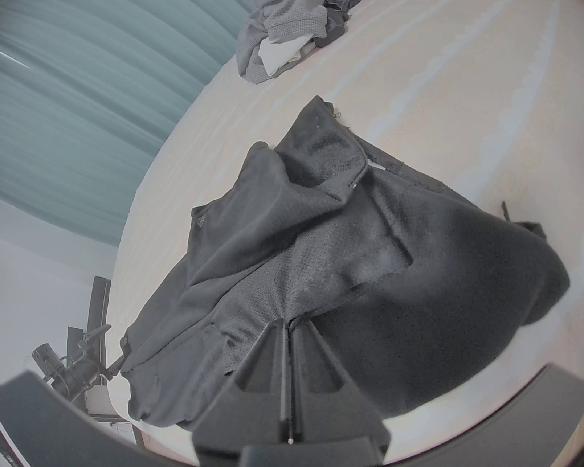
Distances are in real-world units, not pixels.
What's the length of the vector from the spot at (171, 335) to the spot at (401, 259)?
24.3 centimeters

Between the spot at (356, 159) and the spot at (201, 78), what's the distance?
153.6 centimeters

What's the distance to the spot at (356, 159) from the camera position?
10.7 centimeters

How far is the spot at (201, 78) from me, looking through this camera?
99.6 centimeters

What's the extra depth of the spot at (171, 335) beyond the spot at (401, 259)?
9.6 centimeters

